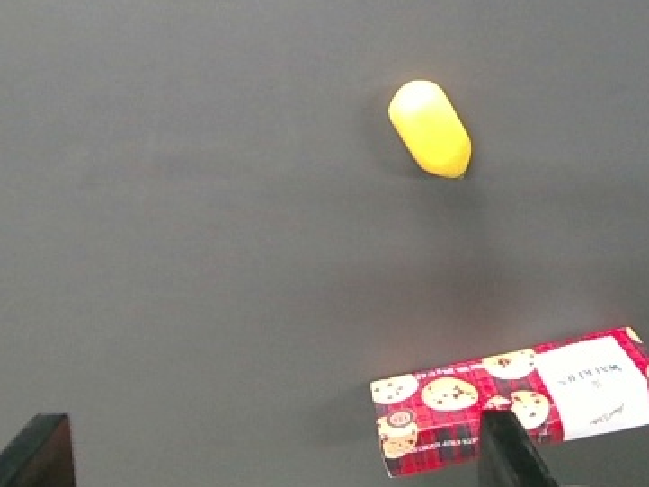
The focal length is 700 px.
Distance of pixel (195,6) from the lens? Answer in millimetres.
546 millimetres
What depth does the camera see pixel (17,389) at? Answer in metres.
0.65 metres
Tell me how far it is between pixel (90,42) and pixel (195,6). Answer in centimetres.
9 centimetres
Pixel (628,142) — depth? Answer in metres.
0.58 metres
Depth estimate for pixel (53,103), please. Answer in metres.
0.57 metres
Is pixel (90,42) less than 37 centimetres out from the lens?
no
